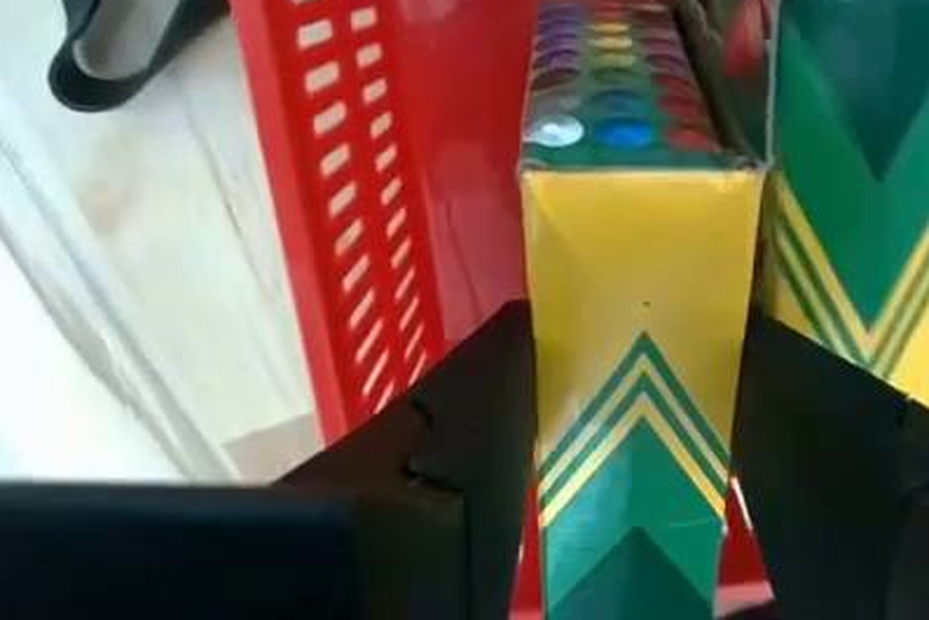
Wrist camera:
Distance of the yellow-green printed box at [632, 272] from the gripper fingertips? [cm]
About 2.8cm.
